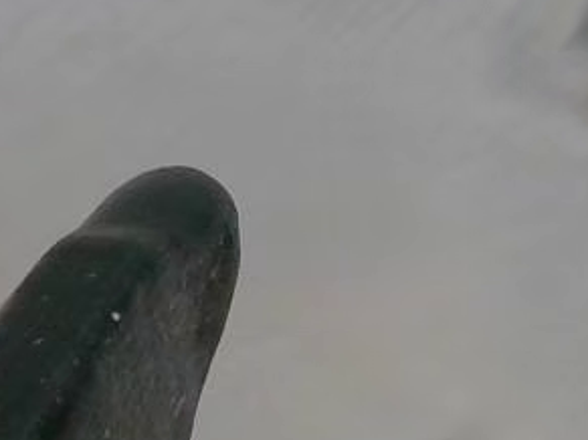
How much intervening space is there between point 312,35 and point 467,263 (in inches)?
3.43

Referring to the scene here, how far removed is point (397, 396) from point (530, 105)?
4.69 inches

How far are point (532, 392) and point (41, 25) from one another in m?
0.194

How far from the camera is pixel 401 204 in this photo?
9.41 inches

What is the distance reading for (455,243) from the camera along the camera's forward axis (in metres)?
0.246

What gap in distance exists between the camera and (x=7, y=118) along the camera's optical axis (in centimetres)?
23.4

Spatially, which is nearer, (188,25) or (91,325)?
(91,325)

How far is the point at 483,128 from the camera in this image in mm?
222

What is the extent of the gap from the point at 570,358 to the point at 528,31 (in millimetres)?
122

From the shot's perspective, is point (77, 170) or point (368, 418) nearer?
point (77, 170)

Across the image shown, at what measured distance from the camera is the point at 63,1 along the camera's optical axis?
21.2 cm

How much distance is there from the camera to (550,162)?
0.741 ft

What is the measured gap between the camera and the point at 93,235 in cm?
8.5

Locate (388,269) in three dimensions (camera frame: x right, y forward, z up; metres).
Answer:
(0.029, 0.254, -0.015)

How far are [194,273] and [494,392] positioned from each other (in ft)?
0.711

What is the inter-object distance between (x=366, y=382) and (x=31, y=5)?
0.157 metres

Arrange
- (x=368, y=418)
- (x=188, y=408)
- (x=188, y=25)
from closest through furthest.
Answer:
(x=188, y=408), (x=188, y=25), (x=368, y=418)

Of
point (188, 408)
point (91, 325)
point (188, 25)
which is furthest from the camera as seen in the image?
point (188, 25)

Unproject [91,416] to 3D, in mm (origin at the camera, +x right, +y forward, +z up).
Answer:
(-15, 67, -15)

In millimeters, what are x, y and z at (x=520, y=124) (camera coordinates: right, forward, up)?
(62, 220, 26)

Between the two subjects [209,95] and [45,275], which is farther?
[209,95]

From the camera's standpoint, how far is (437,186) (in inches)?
9.23

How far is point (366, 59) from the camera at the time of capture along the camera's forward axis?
0.213 m
